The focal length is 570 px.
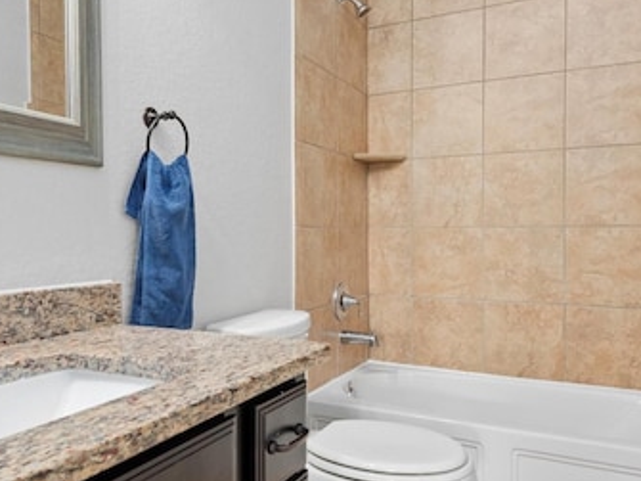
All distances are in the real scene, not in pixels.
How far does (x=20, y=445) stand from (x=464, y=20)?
2592mm

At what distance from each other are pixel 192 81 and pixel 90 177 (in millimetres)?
466

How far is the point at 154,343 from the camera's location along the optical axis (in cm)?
104

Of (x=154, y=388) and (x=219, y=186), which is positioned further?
(x=219, y=186)

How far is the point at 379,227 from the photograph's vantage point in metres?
2.83

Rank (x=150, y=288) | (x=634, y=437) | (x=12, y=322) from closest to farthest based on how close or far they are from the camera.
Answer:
(x=12, y=322) → (x=150, y=288) → (x=634, y=437)

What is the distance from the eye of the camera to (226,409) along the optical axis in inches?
30.2

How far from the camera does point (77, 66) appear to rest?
1.21m

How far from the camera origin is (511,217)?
101 inches

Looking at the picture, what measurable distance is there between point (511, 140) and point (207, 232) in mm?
1540

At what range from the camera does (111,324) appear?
1265 mm

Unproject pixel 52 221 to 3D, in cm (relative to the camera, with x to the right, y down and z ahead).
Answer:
(-55, -4, 116)

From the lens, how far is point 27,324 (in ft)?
3.49

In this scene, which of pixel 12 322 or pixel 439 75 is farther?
pixel 439 75

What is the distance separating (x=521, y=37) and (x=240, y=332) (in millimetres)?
1874

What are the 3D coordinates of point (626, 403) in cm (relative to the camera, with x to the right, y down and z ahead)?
(123, 65, 234)

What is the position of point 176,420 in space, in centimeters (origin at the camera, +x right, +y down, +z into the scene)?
(-17, 21, 66)

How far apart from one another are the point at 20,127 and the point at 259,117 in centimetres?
91

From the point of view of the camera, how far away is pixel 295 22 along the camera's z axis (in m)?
2.11

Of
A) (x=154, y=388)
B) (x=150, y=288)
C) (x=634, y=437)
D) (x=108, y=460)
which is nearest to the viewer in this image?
(x=108, y=460)

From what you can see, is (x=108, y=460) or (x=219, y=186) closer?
(x=108, y=460)

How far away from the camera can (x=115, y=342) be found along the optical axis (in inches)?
42.1

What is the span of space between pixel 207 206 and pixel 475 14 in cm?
169
